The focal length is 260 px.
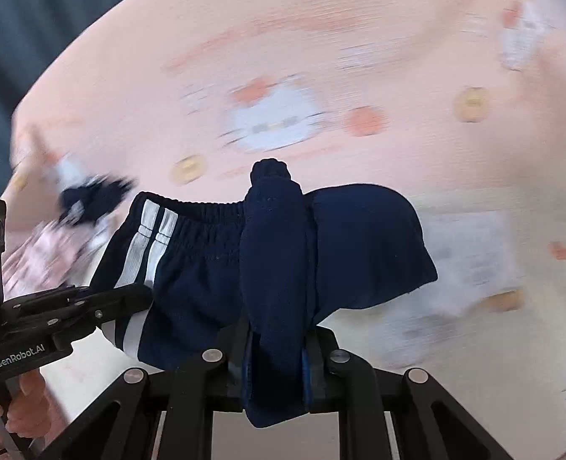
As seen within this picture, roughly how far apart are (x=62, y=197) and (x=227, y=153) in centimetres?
50.9

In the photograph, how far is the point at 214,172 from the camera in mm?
483

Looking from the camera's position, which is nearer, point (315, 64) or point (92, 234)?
point (315, 64)

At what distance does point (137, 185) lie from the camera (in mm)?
547

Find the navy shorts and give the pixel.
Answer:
(358, 248)

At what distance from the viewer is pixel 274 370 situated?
0.084m

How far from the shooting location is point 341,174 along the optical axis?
0.407 metres

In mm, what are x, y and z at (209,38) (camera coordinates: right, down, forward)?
(-121, -331, 340)

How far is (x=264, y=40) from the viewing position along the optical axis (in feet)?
1.139

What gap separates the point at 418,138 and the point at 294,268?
1.410ft

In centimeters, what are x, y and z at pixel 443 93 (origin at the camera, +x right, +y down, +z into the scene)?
(29.2, -24.9, 35.2)

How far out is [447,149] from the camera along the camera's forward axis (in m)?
0.375

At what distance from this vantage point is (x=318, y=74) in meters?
0.388

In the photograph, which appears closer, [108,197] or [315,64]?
[315,64]

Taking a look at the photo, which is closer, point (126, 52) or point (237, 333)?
point (237, 333)

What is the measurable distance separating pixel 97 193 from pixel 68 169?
0.459 ft

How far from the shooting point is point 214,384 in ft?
0.204

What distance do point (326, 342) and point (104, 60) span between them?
0.583 metres
